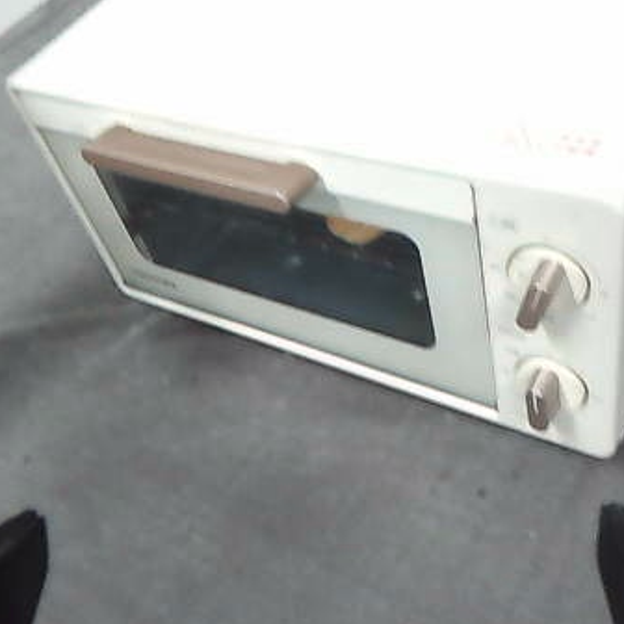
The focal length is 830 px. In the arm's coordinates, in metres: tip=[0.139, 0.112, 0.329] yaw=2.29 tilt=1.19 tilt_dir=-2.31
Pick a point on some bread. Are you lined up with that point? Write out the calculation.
Bread: pixel (357, 229)
Spot straight below the gripper: below the picture
Offset right in the picture ~ -0.022 m
Offset up in the picture ~ 0.276 m
Picture right, in the arm's axes = (cos(yaw), sin(yaw)) = (cos(2.29), sin(2.29)) = (-0.659, 0.752)
Picture up, in the arm's axes = (-sin(yaw), cos(yaw)) = (-0.752, -0.659)
Move = offset right * picture right + offset up * picture up = -0.022 * (-0.659, 0.752) + 0.276 * (-0.752, -0.659) = (-0.193, -0.198) m
Goal = tip + move = (0.139, 0.112) + (-0.193, -0.198) = (-0.054, -0.086) m
Distance to move = sqrt((-0.193)**2 + (-0.198)**2) = 0.277 m
Lined up (within 0.02 m)? 0.277 >= 0.02, so no
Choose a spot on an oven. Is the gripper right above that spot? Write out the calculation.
Oven: pixel (455, 58)
Spot straight below the gripper: below the picture
Offset right in the picture ~ 0.041 m
Offset up in the picture ~ 0.320 m
Picture right, in the arm's axes = (cos(yaw), sin(yaw)) = (cos(2.29), sin(2.29)) = (-0.659, 0.752)
Picture up, in the arm's axes = (-sin(yaw), cos(yaw)) = (-0.752, -0.659)
Move = offset right * picture right + offset up * picture up = 0.041 * (-0.659, 0.752) + 0.320 * (-0.752, -0.659) = (-0.268, -0.180) m
Goal = tip + move = (0.139, 0.112) + (-0.268, -0.180) = (-0.129, -0.068) m
Distance to move = sqrt((-0.268)**2 + (-0.180)**2) = 0.323 m
Lined up (within 0.02 m)? 0.323 >= 0.02, so no
